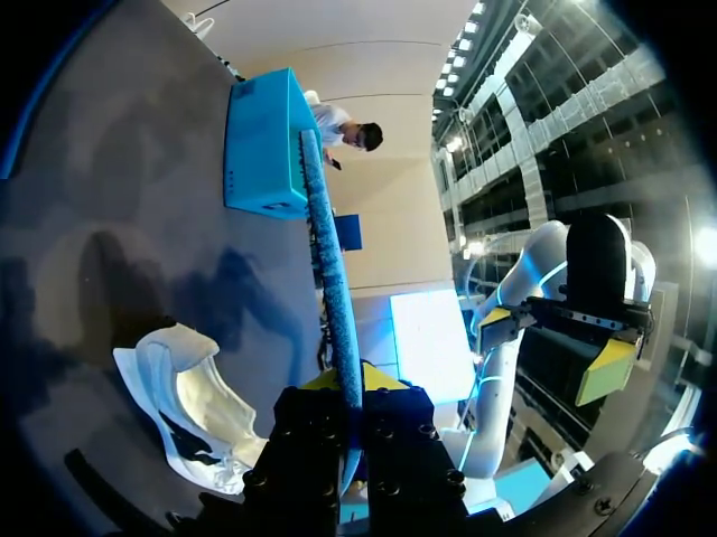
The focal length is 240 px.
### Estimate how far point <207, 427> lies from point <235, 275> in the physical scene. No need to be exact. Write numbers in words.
One foot.

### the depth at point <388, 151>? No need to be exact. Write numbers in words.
Eight feet.

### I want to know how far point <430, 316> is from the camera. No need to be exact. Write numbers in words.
Seven feet.

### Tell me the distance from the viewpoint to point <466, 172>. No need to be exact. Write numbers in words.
Nineteen feet.

